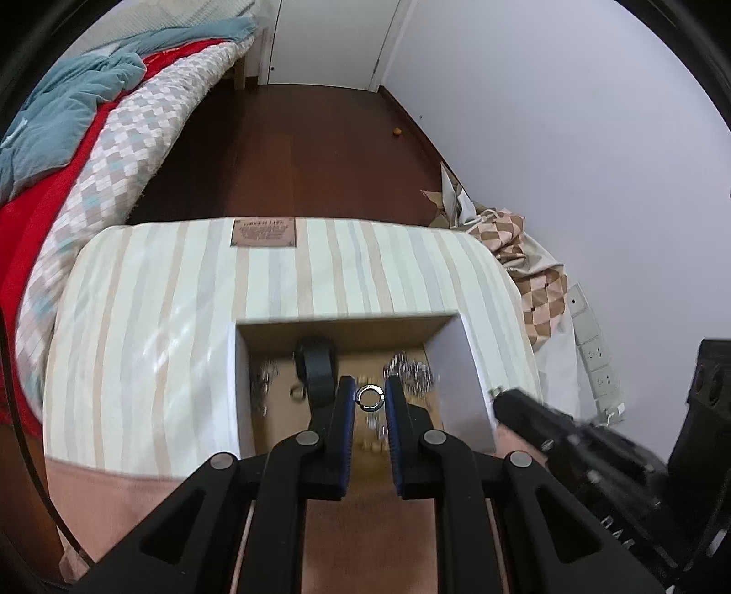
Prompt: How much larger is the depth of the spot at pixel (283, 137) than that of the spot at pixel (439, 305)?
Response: 822 mm

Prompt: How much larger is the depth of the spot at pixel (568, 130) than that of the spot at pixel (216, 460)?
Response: 501 mm

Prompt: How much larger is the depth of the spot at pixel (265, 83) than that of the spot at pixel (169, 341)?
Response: 1247 mm

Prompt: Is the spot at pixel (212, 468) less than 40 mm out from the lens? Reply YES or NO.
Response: NO

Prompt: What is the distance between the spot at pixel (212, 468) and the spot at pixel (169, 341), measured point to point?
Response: 201 mm

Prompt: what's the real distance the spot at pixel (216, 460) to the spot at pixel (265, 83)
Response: 2321 mm

